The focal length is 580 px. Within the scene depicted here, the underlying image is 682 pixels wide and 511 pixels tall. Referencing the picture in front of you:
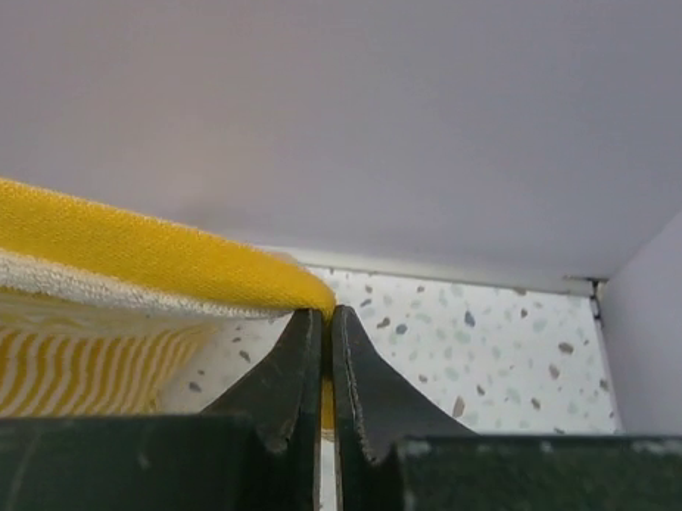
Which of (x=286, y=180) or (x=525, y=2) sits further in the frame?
(x=286, y=180)

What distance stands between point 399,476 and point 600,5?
20.05 inches

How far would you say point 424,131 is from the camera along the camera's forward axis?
580mm

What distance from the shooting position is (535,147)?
591 mm

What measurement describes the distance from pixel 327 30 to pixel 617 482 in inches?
19.61

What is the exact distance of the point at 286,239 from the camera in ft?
2.474

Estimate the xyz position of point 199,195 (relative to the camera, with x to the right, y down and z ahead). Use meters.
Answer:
(-0.168, -0.072, 0.686)

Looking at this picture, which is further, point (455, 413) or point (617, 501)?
point (455, 413)

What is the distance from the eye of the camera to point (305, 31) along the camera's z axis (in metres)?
0.488

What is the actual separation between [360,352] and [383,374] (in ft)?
0.036

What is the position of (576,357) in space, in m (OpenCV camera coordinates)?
(0.289, 0.125, 0.714)

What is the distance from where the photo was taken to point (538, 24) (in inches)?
18.56

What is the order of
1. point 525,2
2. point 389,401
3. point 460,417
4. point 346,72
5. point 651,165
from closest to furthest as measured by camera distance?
point 389,401 < point 525,2 < point 346,72 < point 651,165 < point 460,417

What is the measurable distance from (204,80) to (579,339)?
1.773ft

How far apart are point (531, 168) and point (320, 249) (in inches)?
11.02

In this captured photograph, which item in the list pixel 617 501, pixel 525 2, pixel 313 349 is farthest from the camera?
pixel 525 2

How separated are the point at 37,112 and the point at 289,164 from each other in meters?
0.263

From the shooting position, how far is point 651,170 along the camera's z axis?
0.610 m

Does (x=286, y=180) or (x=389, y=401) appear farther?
(x=286, y=180)

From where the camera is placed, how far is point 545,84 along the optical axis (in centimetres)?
52.3

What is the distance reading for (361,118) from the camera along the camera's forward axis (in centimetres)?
57.0

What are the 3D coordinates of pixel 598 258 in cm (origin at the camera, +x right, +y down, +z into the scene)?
(33.5, 0.4, 75.5)

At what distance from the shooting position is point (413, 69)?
51.7 centimetres
